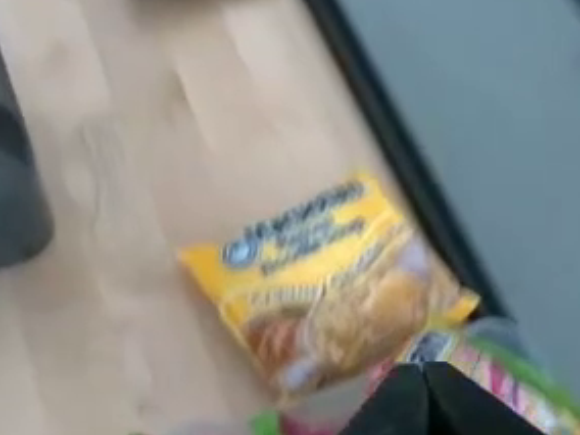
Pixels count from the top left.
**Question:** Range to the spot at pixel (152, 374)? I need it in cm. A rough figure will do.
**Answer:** 38

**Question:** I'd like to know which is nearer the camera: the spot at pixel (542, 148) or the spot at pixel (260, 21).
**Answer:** spot at pixel (260, 21)

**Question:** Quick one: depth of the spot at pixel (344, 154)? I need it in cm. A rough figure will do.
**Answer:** 46

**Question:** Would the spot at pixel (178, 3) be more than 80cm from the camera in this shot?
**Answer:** no

